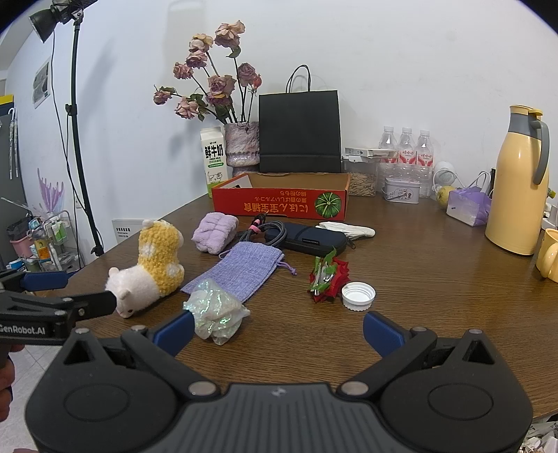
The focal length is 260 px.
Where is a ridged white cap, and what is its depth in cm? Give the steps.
Location: (357, 295)
Edges: (341, 296), (375, 296)
Apparent size = 375 - 341 = 34 px
Actual size ≈ 4.0 cm
Depth = focal length × actual size / apparent size = 260 × 4.0 / 34 = 30.6 cm
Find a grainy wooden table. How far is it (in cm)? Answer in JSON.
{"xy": [419, 278], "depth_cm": 34.1}
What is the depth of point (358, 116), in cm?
74.2
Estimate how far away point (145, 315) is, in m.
0.298
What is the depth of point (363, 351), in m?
0.236
